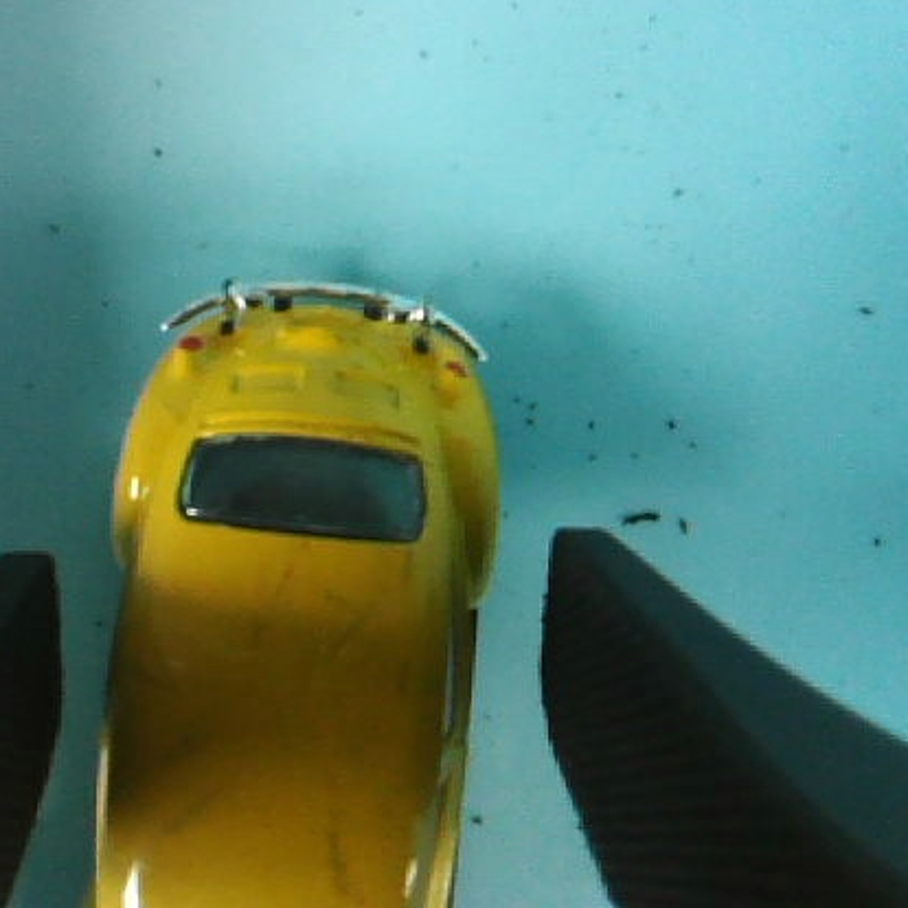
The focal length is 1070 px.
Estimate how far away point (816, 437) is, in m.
0.148
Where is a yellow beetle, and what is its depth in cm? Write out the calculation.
Position in the image: (308, 481)
Edges: (126, 591), (474, 609)
Apparent size = √((474 - 126)² + (609 - 591)²) = 348 px
True size ≈ 3.7 cm
Depth = focal length × true size / apparent size = 1070 × 3.7 / 348 = 11.4 cm
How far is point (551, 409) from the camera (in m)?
0.150
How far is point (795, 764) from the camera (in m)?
0.070
